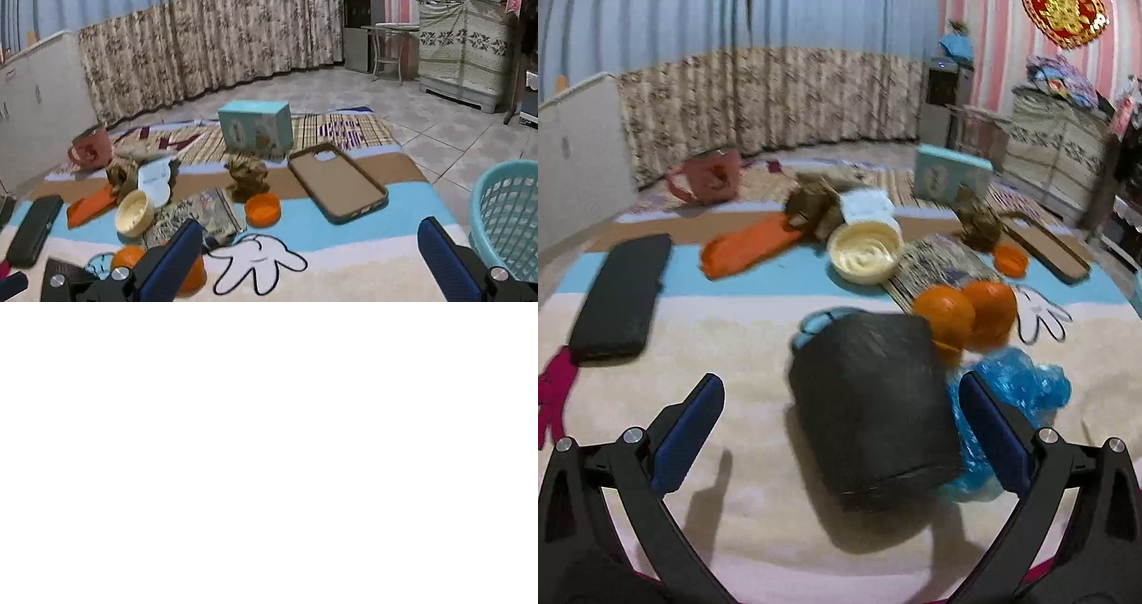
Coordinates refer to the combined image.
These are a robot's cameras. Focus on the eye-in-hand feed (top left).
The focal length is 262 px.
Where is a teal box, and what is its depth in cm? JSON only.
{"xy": [257, 127], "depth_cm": 38.3}
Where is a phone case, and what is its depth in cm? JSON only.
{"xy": [335, 182], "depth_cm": 31.8}
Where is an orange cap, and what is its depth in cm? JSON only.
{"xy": [263, 209], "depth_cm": 28.3}
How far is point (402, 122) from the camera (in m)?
1.603
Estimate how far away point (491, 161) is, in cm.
113.9
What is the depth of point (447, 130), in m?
1.467
